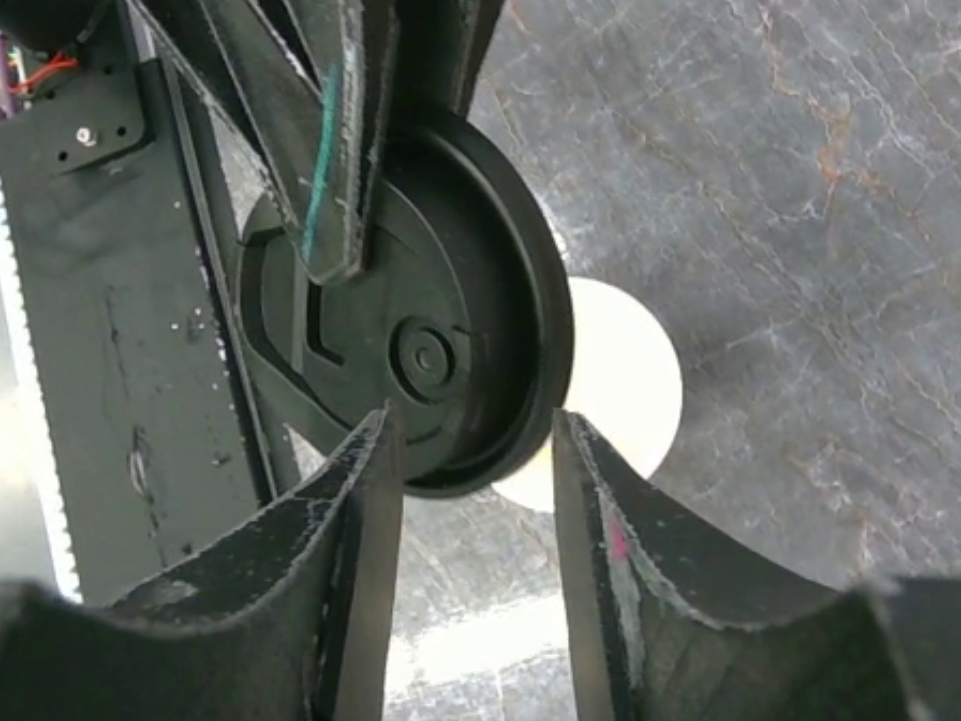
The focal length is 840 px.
the cup at pixel (631,372) sideways distance from gripper (cm; positive means right) = 5.7
gripper advance to level with the cup at pixel (631,372) (cm) = 10.6
